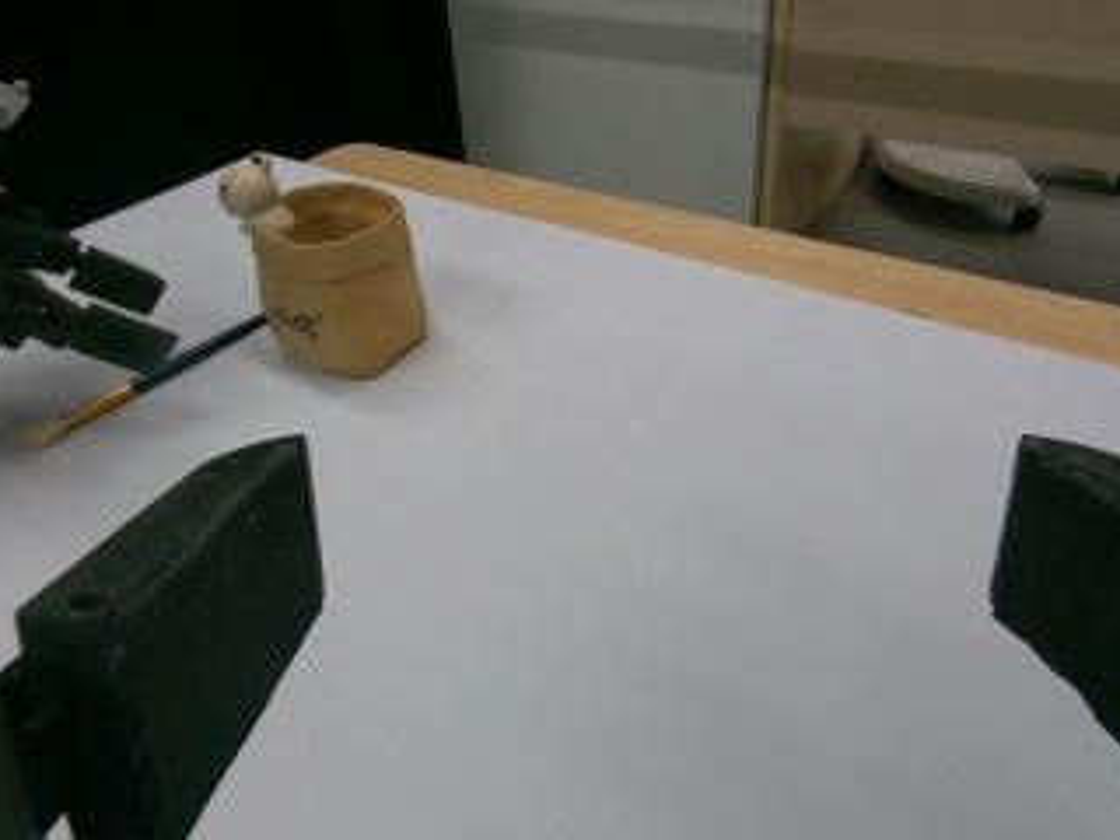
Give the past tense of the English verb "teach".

The past tense of "teach" is "taught".

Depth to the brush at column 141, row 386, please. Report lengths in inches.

15.5 inches

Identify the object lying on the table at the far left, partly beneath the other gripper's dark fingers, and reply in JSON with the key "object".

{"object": "paintbrush"}

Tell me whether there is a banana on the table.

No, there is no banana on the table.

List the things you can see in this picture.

In view are a tan pot with a small figurine on its rim, a brush, dark gripper fingers, a table with a white covering, and part of a wheeled base on the floor.

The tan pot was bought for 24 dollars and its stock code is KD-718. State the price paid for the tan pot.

The tan pot cost 24 dollars.

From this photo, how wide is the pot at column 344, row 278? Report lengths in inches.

3.1 inches

